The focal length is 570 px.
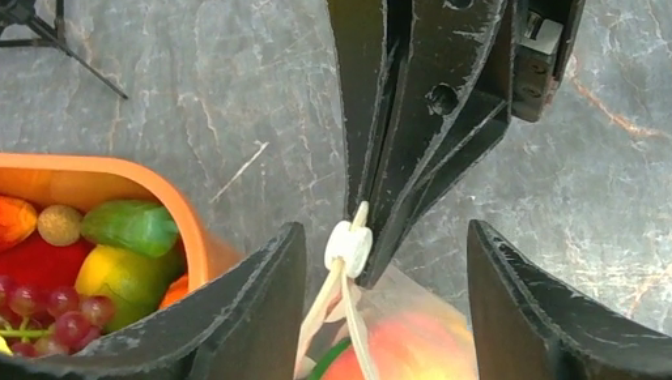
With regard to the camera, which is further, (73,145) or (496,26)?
(73,145)

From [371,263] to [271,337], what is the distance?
3.19 inches

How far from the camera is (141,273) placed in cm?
38.2

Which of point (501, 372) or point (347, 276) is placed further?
point (347, 276)

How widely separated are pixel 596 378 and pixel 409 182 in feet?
0.373

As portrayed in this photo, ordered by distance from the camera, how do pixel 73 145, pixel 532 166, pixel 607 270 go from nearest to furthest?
pixel 607 270 < pixel 532 166 < pixel 73 145

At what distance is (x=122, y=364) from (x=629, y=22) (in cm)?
48.5

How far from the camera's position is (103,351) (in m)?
0.074

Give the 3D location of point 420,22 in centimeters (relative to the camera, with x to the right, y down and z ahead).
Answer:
(2.0, -4.0, 13.3)

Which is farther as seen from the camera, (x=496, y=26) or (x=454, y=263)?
(x=454, y=263)

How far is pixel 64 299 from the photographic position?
35.4 cm

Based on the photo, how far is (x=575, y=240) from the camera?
39.9 cm

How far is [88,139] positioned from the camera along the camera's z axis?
540 mm

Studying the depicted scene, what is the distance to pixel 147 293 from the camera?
0.383m

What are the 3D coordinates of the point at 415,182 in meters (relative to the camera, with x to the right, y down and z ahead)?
(0.024, -0.002, 0.170)

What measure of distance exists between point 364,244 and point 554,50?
81mm

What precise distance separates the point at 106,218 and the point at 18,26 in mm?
339

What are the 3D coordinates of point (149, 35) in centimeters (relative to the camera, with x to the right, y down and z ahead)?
(-17.9, -15.1, 56.3)

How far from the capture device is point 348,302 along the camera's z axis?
0.559ft

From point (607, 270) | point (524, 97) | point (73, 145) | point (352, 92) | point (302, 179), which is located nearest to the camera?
point (352, 92)

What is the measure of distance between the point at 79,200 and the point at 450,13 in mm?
322

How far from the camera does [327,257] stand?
0.171 meters

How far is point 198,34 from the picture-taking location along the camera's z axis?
547 mm
